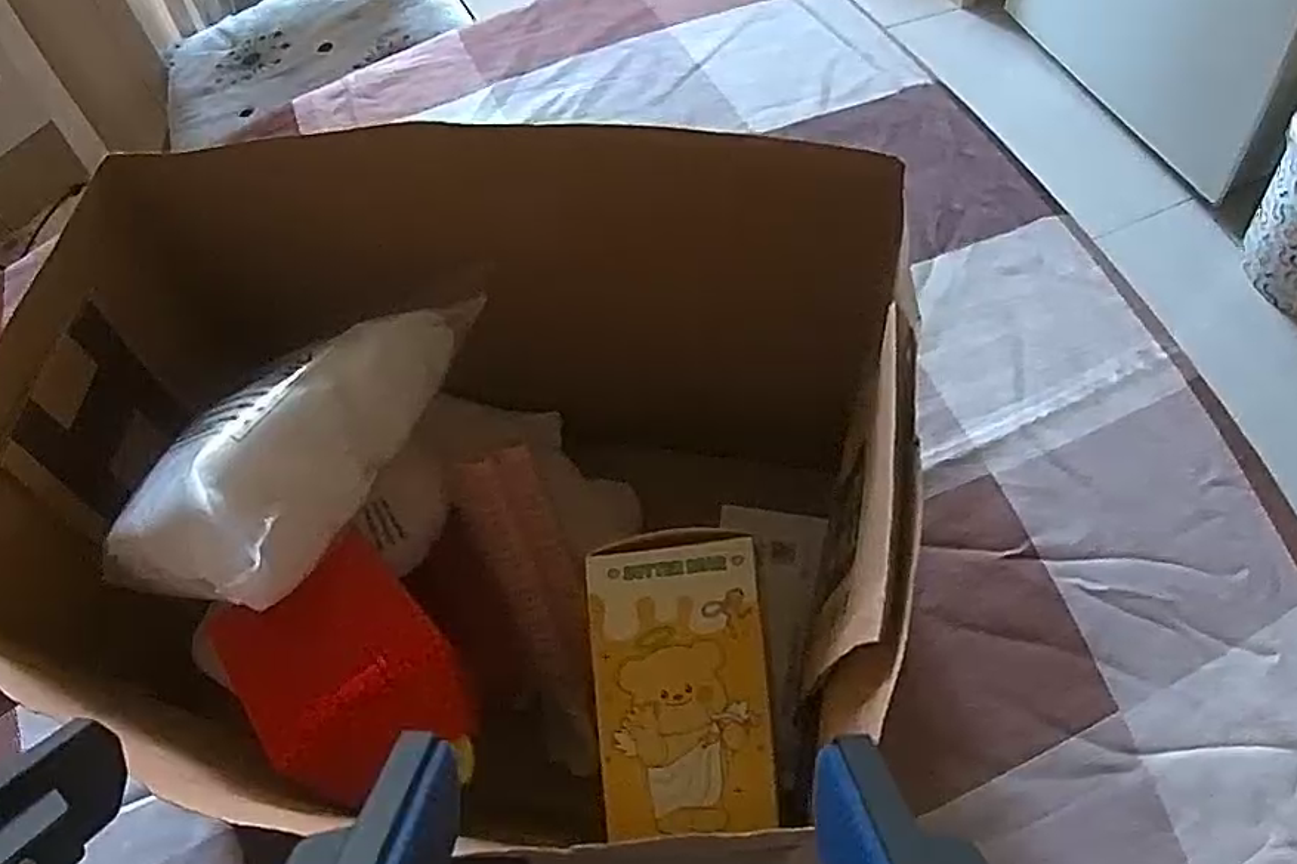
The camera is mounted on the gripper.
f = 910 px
Report the longest visible dimension of the yellow Butter bear box near [678, 620]. (Unit: millimetres) about 77 millimetres
How wide does the hand have to open to take the yellow Butter bear box near [678, 620] (millimetres)? about 44 millimetres
The yellow Butter bear box near [678, 620] is how far from the camera (millimetres)? about 233 millimetres
